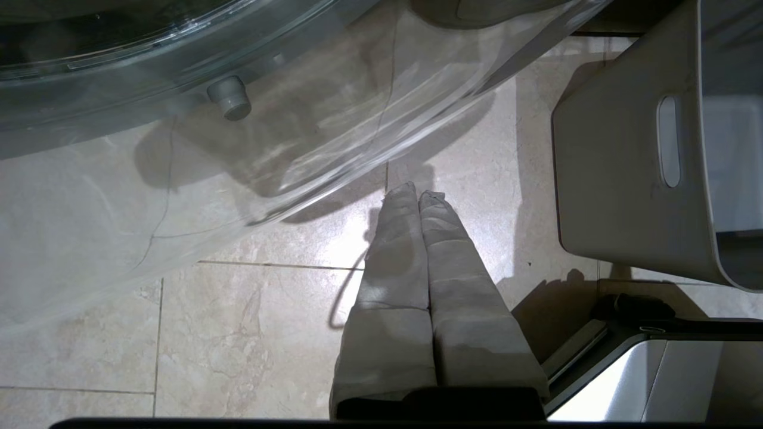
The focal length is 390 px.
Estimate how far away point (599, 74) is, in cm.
46.1
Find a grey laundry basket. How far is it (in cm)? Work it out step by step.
Location: (658, 126)
Endpoints: (657, 25), (657, 270)
Size in pixels = 270 − 25 = 245 px
True size ≈ 22.9 cm
Distance from the camera = focal length × true size ÷ size in pixels = 390 × 22.9 ÷ 245 = 36.5 cm
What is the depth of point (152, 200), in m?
0.613
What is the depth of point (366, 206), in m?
0.616
